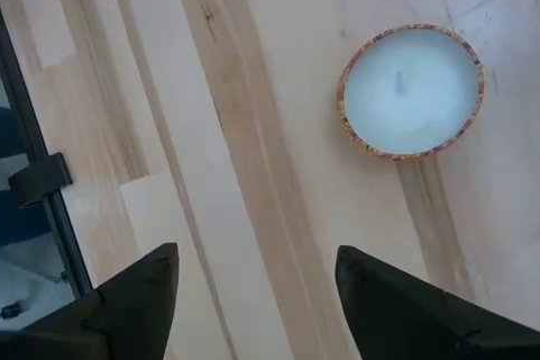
**Would a robot that believes the black frame rail near x=33, y=162 is further right than the orange-patterned tealight near x=412, y=91 in this view be mistaken?**
yes

**If someone slid the orange-patterned tealight near x=412, y=91 farther out on the gripper's same side, would it move left or right as seen by the camera?**
right

**If your eyes travel up the frame, which of the black frame rail near x=33, y=162 or the orange-patterned tealight near x=412, y=91 is the final one they meet?**
the orange-patterned tealight

